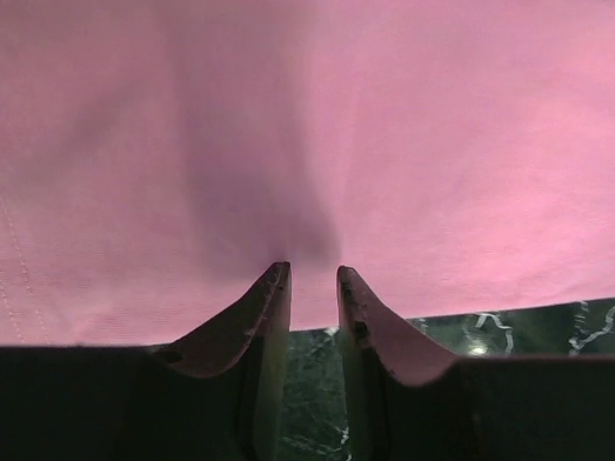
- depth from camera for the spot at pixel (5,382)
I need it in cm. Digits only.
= 3.3
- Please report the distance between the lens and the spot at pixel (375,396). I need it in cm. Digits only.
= 6.5
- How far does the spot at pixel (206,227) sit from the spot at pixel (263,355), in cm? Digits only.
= 6.0
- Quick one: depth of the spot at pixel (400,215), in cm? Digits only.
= 15.4
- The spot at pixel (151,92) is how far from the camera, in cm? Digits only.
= 11.5
